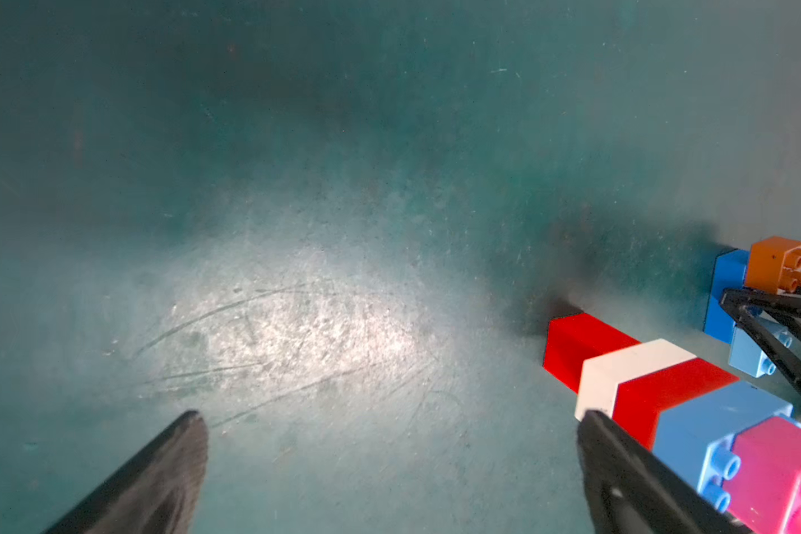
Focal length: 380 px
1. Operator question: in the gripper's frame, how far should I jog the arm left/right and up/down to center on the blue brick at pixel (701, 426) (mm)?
Right by 126 millimetres, down by 49 millimetres.
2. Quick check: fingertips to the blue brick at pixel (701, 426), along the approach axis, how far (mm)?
40 millimetres.
